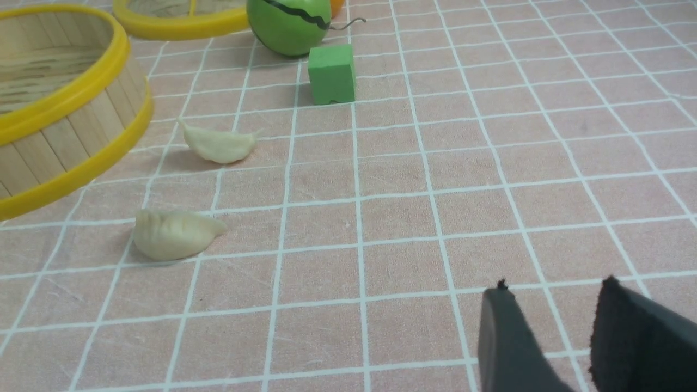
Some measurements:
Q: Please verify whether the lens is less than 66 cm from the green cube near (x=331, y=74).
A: yes
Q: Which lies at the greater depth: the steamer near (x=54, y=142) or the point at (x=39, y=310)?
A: the steamer near (x=54, y=142)
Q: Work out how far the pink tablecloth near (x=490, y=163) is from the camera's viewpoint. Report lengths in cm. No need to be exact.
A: around 34 cm
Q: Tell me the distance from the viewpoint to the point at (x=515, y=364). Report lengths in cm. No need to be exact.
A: around 8 cm
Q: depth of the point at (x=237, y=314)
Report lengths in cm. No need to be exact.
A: around 27 cm
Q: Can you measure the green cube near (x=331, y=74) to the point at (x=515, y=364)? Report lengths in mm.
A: around 342 mm
